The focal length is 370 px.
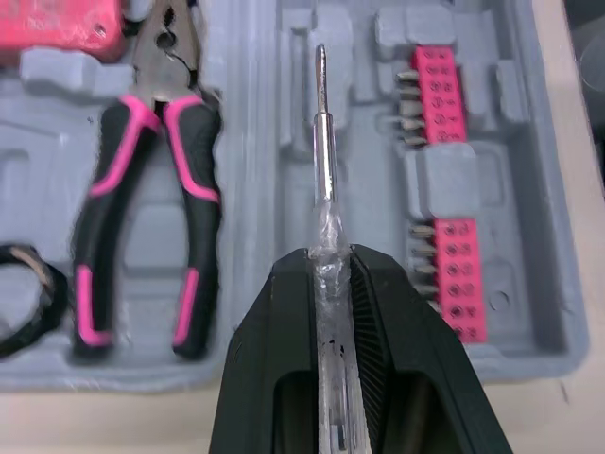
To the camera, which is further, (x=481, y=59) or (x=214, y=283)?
(x=481, y=59)

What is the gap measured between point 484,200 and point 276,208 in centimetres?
8.8

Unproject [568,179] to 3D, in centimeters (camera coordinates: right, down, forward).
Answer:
(11.5, -2.1, 15.4)

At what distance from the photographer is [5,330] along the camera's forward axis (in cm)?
14.6

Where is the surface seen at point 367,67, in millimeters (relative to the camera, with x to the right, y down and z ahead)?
(30, -72, 163)

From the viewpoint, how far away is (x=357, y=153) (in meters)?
0.154

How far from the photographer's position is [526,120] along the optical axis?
0.502 feet

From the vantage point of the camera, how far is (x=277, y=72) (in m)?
0.160

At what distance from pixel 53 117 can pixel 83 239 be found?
0.219ft

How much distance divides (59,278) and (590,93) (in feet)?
0.803

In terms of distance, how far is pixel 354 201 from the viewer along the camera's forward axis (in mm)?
150

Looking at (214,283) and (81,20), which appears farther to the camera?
(81,20)

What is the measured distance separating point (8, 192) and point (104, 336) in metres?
0.080

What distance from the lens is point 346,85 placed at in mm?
160

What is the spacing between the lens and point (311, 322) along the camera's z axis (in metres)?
0.066

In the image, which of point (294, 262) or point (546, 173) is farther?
point (546, 173)

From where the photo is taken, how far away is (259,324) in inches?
2.65

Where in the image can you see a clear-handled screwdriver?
(324, 171)
